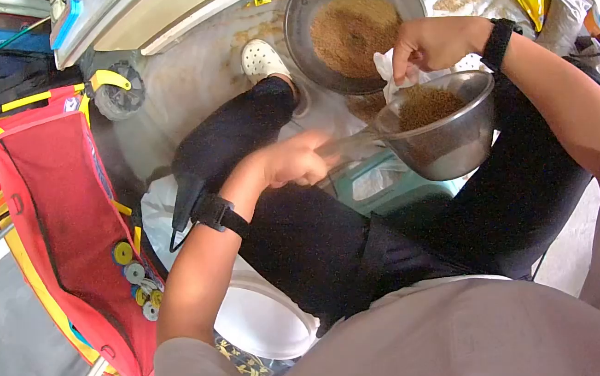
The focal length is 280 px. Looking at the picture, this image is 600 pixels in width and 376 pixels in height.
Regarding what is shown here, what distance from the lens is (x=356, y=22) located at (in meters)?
0.646

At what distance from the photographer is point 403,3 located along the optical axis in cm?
60.1

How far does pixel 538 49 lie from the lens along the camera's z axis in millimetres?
177

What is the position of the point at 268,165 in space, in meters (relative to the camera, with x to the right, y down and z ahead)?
(-0.037, -0.025, 0.324)

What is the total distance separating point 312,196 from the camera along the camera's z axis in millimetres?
450

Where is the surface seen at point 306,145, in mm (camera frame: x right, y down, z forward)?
(8, -52, 345)

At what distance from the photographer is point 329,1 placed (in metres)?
0.649

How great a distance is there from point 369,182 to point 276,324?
52.9 centimetres

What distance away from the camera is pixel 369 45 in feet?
2.138

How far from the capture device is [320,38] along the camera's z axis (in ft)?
2.236

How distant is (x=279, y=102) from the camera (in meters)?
0.583

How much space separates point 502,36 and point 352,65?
1.679ft

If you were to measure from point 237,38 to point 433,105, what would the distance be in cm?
64.4

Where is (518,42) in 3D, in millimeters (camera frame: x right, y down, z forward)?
(213, -142, 187)

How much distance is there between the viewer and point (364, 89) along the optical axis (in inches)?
27.18
